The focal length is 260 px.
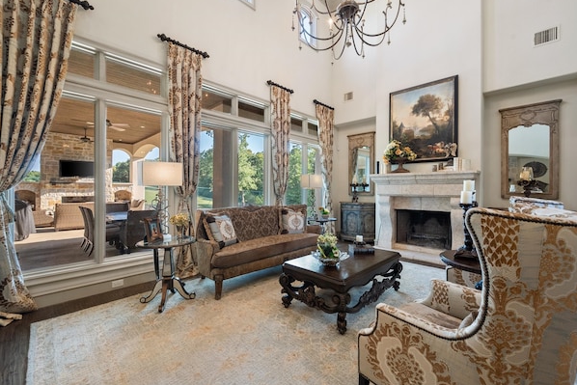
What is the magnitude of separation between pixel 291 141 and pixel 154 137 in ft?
10.5

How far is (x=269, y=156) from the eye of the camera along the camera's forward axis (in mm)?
5530

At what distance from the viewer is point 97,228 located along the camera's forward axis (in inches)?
135

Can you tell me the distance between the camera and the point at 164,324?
2.50 meters

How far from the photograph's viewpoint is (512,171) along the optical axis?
464 cm

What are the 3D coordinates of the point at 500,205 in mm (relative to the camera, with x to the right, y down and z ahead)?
(4029, 236, 4787)

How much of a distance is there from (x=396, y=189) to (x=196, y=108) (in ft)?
13.9

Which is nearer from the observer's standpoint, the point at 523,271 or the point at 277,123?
the point at 523,271

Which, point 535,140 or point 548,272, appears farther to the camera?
point 535,140

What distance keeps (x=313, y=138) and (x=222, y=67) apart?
2939 mm

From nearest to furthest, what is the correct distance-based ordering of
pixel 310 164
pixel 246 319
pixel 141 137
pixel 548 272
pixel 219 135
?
pixel 548 272 → pixel 246 319 → pixel 141 137 → pixel 219 135 → pixel 310 164

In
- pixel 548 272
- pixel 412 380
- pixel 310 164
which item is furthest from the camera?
pixel 310 164

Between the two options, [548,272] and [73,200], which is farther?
[73,200]

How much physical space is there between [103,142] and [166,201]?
113 centimetres

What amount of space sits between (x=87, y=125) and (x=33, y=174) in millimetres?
901

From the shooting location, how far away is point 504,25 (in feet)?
14.9

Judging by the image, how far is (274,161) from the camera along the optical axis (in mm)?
5446

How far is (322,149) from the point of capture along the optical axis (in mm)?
6739

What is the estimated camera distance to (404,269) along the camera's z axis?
4212mm

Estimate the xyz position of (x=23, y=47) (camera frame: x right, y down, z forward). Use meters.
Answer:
(-2.82, -1.55, 2.77)

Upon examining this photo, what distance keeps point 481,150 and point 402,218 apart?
204 centimetres

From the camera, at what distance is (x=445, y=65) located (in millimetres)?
5073

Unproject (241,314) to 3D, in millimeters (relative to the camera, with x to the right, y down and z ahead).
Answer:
(-492, 1285, 2710)
